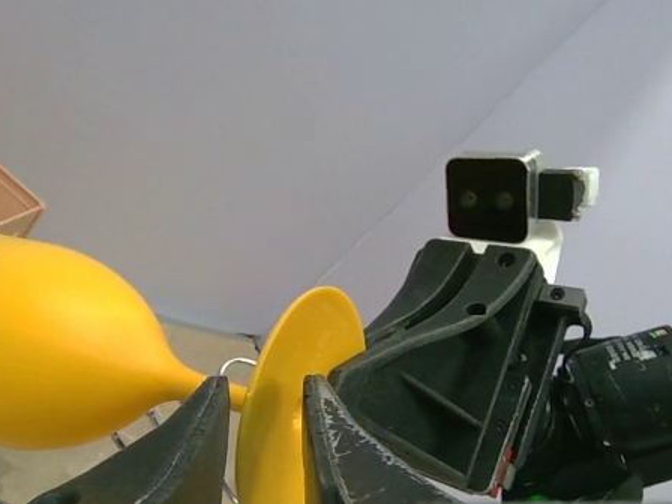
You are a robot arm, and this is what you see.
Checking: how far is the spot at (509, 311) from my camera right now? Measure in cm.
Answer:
approx. 24.2 centimeters
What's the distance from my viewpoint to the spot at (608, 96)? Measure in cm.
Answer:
approx. 86.5 centimeters
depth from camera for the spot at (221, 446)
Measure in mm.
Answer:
approx. 116 millimeters
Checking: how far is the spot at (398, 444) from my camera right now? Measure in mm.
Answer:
approx. 193 millimeters
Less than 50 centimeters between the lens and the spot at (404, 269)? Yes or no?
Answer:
no
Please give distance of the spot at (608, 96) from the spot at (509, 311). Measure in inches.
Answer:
approx. 29.1 inches
